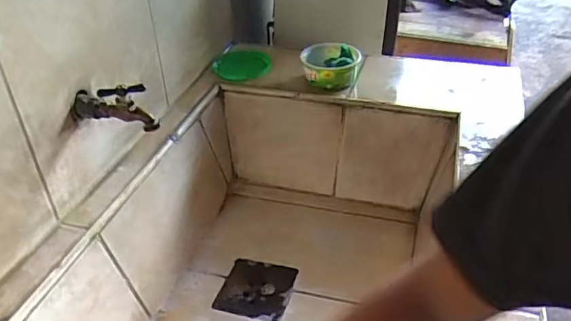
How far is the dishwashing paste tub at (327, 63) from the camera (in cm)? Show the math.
Edge pixels: (299, 58), (362, 58)
Actual size ≈ 11.9 cm
Size in pixels = 362 - 299 = 63 px
Focal length ≈ 520 px
Distance = focal length × actual size / size in pixels = 520 × 11.9 / 63 = 98.2 cm
